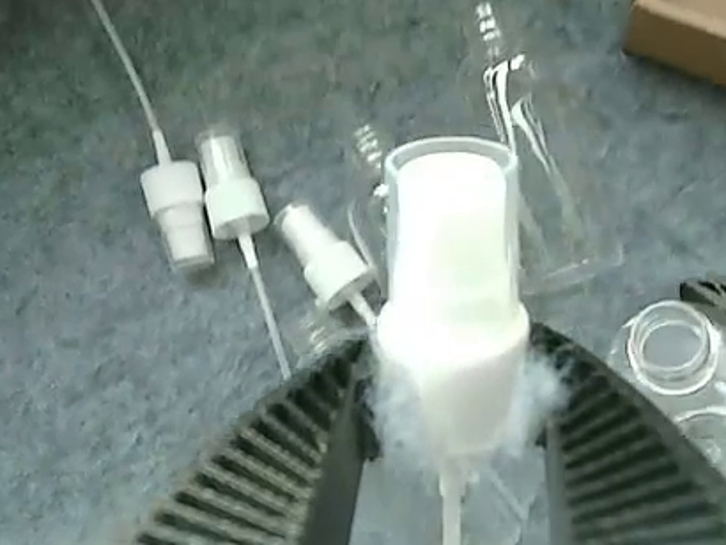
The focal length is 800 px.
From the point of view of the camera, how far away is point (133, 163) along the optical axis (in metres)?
0.342

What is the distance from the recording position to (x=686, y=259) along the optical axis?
0.988ft

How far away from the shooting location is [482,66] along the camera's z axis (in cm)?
32.5

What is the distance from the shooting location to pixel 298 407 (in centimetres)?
11.5

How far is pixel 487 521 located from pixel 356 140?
0.517 ft

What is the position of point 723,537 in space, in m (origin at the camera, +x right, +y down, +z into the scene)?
(0.039, 0.028, 0.084)

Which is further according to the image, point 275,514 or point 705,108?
point 705,108

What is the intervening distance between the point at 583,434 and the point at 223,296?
0.787 feet

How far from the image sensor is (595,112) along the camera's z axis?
0.315 meters

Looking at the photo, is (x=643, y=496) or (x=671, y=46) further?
(x=671, y=46)

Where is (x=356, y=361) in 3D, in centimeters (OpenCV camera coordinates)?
(-0.1, 1.4, 12.3)

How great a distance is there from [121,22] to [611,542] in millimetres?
328

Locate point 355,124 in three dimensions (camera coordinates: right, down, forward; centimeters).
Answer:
(-0.3, -6.1, 33.0)

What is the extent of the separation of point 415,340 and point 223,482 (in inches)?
1.24

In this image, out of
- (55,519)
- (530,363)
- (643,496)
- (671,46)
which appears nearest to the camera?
(643,496)

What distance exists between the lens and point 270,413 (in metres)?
0.112

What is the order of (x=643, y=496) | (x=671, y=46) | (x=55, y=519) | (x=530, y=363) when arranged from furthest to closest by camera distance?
(x=55, y=519), (x=671, y=46), (x=530, y=363), (x=643, y=496)

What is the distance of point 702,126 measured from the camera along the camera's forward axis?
30.8cm

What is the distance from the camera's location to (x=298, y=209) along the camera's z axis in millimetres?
312

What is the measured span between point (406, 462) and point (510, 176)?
0.152 feet

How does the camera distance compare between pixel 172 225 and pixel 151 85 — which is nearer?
pixel 172 225

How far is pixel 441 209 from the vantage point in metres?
0.104

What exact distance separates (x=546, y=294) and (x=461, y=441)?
20.0 cm
